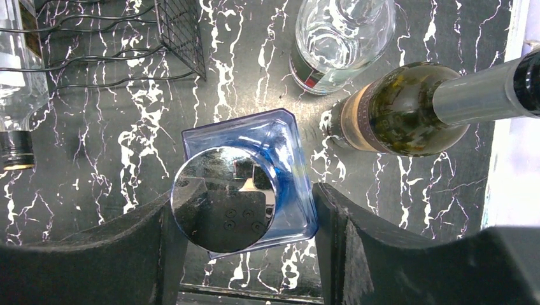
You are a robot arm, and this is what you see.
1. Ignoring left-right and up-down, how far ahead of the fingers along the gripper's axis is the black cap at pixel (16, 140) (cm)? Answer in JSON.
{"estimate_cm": 14.8}
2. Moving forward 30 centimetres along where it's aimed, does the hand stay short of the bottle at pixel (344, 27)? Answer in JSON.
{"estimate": false}
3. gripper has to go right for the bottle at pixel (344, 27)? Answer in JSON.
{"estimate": true}
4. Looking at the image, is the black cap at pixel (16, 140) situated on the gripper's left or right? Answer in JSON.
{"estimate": "left"}
